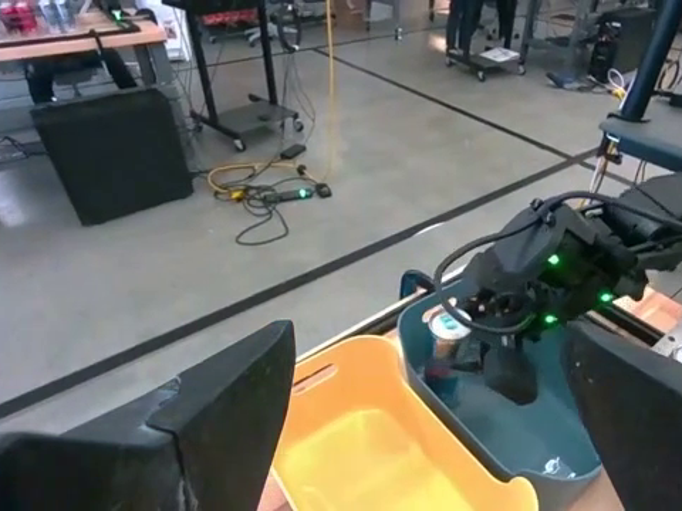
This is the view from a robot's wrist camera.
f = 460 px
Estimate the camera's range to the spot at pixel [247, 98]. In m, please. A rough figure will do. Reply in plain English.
The estimated depth of the spot at pixel [247, 98] from the camera is 3.8 m.
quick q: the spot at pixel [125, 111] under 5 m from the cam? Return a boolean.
true
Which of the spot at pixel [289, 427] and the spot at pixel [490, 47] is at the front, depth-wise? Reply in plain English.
The nearer to the camera, of the spot at pixel [289, 427] and the spot at pixel [490, 47], is the spot at pixel [289, 427].
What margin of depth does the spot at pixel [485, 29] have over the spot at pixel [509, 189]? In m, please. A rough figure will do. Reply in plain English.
The offset in depth of the spot at pixel [485, 29] relative to the spot at pixel [509, 189] is 2.0 m.
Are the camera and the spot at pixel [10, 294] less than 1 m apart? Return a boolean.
false
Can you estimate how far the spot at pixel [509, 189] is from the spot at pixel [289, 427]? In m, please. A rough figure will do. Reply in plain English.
The segment joining the spot at pixel [289, 427] and the spot at pixel [509, 189] has a length of 2.5 m.
